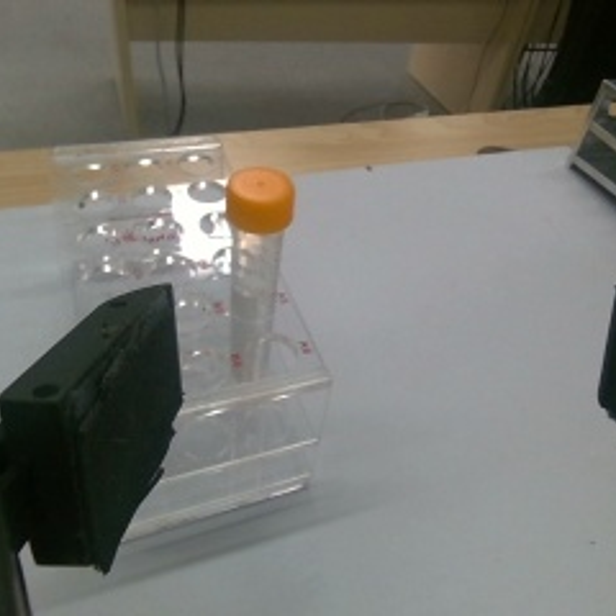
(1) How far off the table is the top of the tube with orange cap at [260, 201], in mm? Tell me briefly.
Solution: Its top is 121 mm up.
